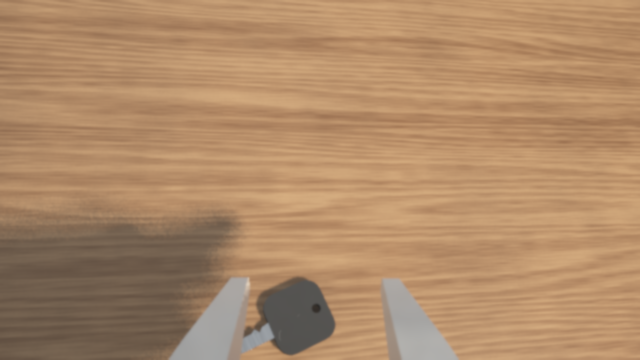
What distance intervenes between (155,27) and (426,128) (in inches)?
6.13

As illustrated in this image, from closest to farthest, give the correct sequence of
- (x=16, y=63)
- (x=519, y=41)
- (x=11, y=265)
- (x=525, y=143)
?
(x=11, y=265) → (x=16, y=63) → (x=525, y=143) → (x=519, y=41)

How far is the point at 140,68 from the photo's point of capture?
9.35 inches

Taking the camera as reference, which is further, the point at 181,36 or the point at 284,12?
the point at 284,12

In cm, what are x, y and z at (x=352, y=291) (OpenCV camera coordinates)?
(1.5, 5.0, 21.0)

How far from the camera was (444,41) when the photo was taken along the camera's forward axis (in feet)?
0.935

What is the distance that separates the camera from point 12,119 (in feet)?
0.702

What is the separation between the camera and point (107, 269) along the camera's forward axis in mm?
195

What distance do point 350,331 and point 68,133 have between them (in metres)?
0.157

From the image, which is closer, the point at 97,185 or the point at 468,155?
the point at 97,185

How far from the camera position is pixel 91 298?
18.9cm

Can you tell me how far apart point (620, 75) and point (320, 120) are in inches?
8.08

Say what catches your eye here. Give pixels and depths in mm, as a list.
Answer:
- key [294,319]: 197 mm

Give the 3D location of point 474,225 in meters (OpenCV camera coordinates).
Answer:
(0.078, 0.023, 0.236)

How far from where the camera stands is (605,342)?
22.3 cm

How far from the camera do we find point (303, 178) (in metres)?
0.229

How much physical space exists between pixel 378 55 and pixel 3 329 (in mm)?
222

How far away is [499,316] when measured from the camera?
21.8 centimetres
